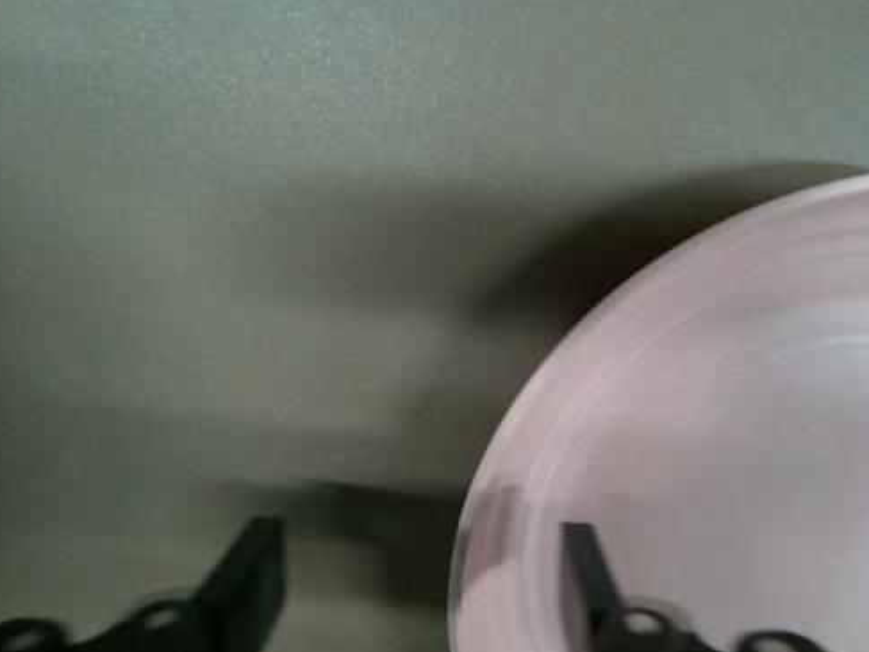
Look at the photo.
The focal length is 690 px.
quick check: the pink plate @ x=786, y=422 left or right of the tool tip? Right
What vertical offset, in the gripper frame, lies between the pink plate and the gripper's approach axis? Up 1.4 inches
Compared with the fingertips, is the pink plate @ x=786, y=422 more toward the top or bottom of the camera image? Top
